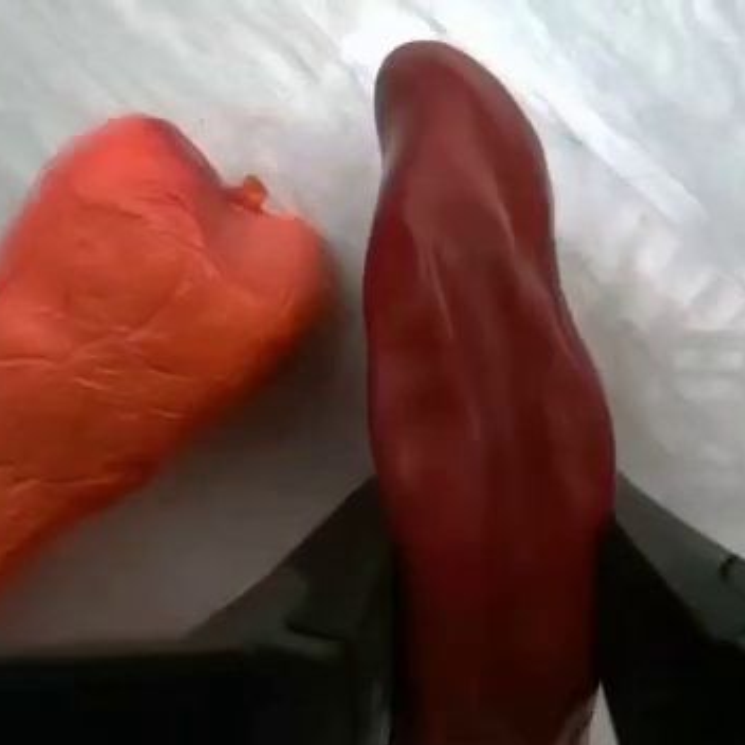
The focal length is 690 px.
So that the arms' paths don't cross, which object should the left-hand arm in the image handle, the pepper at (489, 415) or the orange-red carrot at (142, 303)?

The orange-red carrot

If only the right half of the picture were blacked out, would the orange-red carrot be mostly blacked out too?

No

What sign is the pepper at (489, 415)'s horizontal offset from centre if rightward counts as positive, positive or negative?

Positive

If this photo were rotated 180 degrees, which would then sit nearer the bottom edge, the pepper at (489, 415) or the orange-red carrot?

The orange-red carrot

